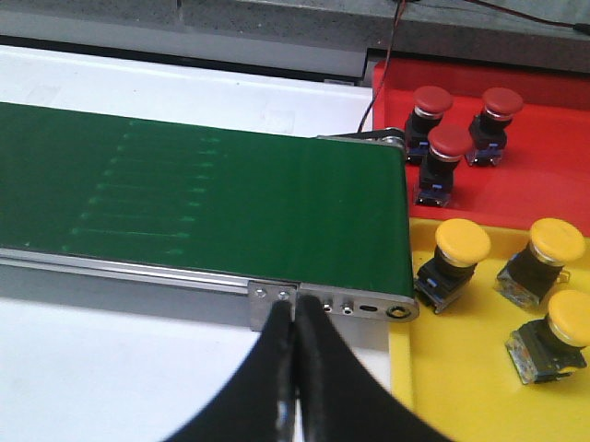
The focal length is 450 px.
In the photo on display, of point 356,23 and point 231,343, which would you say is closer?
point 231,343

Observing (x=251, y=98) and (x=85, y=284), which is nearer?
(x=85, y=284)

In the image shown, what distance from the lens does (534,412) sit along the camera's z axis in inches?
12.48

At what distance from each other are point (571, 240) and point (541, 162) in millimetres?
194

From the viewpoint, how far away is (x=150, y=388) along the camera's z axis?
320mm

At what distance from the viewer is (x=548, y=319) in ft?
0.973

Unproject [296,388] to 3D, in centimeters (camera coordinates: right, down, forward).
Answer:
(0.1, 3.5, 8.9)

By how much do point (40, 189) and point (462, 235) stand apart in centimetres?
31.1

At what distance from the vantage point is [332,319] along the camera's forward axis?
14.29 inches

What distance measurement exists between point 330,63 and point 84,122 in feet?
0.997

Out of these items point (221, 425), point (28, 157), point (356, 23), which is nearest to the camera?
point (221, 425)

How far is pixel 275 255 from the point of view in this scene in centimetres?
31.3

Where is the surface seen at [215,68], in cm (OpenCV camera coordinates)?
(-10.0, -18.4, 59.0)

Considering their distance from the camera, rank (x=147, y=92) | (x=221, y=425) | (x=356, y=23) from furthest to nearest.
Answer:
(x=147, y=92) → (x=356, y=23) → (x=221, y=425)

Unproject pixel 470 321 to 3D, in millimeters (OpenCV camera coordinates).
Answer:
(141, 88, 360)

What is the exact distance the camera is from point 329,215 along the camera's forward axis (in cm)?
33.7

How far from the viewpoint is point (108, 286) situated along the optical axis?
1.216 ft

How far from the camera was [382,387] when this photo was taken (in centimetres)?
7.4

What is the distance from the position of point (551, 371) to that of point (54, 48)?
0.649m

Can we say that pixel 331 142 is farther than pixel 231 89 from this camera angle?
No

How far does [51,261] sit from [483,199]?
0.380 m

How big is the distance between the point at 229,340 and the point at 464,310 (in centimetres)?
18.8

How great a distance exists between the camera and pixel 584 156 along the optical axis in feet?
1.638
